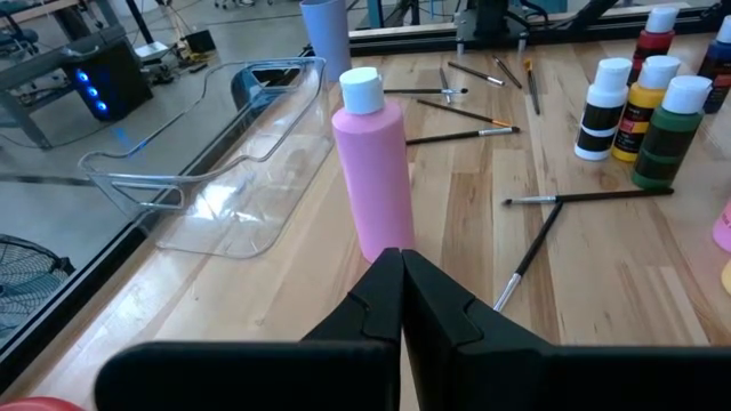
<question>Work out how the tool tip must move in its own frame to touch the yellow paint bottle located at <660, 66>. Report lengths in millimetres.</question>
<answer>248 mm right / 63 mm up / 251 mm forward.</answer>
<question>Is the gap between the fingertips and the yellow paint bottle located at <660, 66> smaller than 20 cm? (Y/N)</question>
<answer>N.</answer>
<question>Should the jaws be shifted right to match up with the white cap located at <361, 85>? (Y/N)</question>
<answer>N.</answer>
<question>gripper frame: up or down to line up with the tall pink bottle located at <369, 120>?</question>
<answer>Up.</answer>
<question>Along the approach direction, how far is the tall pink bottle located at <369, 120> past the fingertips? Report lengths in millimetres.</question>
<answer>About 153 mm.</answer>
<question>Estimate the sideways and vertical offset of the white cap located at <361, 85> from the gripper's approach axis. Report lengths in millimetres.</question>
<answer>15 mm left / 49 mm up.</answer>
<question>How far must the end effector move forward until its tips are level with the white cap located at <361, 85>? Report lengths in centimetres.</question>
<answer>About 14.6 cm.</answer>
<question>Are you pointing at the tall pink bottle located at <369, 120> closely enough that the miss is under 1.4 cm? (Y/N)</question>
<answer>N.</answer>
